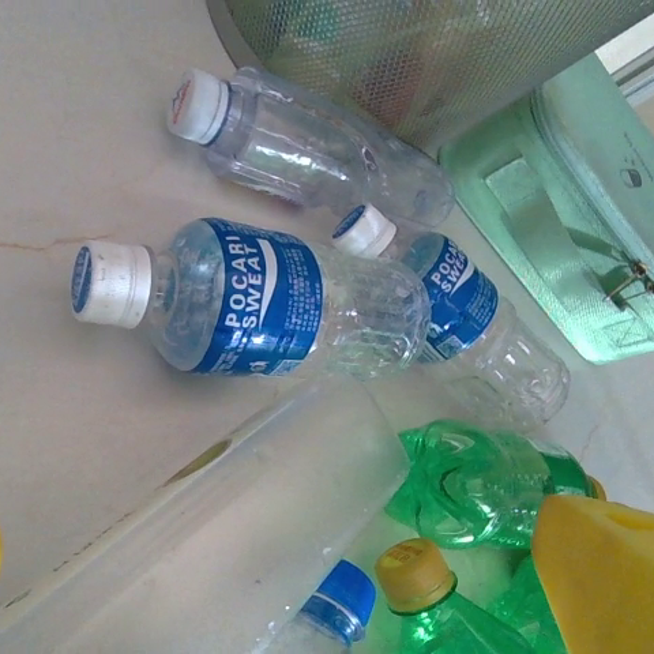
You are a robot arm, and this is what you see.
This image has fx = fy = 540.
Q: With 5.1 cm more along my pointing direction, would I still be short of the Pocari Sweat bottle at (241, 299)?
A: Yes.
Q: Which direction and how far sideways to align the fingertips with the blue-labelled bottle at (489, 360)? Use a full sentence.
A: To line the gripper up with the blue-labelled bottle at (489, 360), it needs to move 0.125 m right.
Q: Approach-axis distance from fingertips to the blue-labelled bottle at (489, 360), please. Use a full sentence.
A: Depth-wise, along the approach, the blue-labelled bottle at (489, 360) lies in front of the fingers by 0.187 m.
